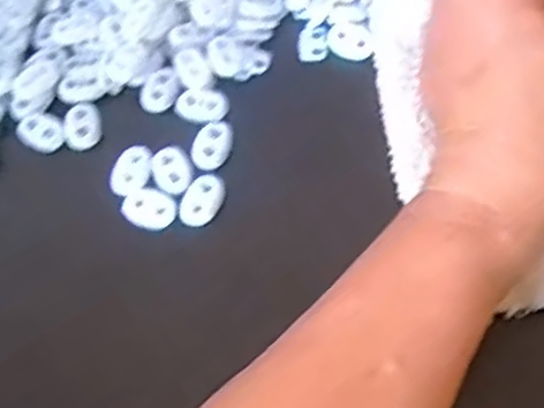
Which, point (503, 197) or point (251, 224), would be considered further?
point (251, 224)

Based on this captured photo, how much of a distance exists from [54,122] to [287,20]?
0.12 m

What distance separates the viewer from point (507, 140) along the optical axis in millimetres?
242

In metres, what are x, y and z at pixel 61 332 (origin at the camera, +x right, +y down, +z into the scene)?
(-0.085, 0.052, 0.312)

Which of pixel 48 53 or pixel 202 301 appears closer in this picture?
pixel 202 301

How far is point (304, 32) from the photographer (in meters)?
0.37

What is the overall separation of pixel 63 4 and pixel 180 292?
0.16 meters

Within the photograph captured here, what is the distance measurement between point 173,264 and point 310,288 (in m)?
0.06

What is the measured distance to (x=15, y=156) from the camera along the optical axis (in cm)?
34.4

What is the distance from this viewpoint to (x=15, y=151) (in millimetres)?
344

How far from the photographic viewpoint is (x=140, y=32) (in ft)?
1.18

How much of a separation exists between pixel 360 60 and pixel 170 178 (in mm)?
104

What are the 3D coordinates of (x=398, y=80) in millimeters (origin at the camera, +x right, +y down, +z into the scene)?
(55, -54, 332)

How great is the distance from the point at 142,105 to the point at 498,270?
0.18m

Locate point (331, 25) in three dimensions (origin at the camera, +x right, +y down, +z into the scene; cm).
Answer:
(2.8, -8.5, 36.4)

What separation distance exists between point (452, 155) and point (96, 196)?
0.15 m

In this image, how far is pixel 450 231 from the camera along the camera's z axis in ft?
0.79

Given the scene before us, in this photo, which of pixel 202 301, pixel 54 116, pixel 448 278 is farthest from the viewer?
pixel 54 116

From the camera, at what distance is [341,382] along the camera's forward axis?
9.03 inches

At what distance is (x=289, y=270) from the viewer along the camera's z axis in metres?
0.31

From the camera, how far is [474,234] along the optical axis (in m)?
0.24

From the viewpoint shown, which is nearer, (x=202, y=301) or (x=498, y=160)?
(x=498, y=160)

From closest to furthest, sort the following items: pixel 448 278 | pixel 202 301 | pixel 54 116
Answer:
pixel 448 278, pixel 202 301, pixel 54 116
